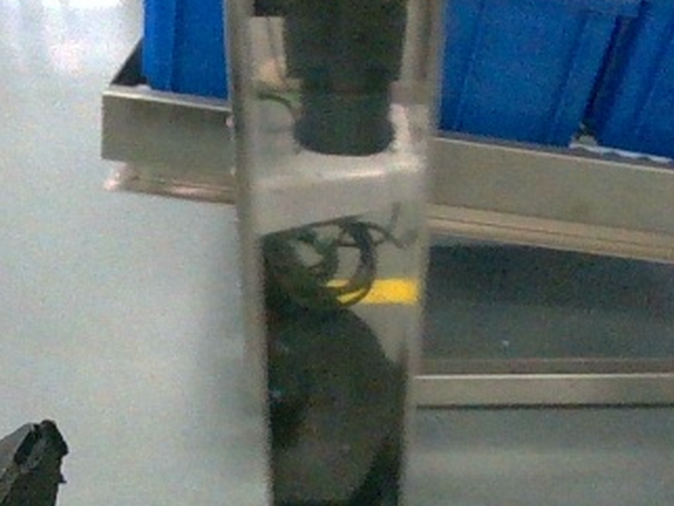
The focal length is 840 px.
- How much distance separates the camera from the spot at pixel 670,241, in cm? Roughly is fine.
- I'd estimate 90 cm.
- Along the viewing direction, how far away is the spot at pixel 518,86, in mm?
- The depth is 852 mm.
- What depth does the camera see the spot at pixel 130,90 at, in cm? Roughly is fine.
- About 80 cm.
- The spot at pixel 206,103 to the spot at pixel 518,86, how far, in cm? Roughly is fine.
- That's roughly 31 cm.
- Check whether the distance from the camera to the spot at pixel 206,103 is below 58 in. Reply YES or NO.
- YES
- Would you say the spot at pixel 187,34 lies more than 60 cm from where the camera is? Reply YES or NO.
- YES
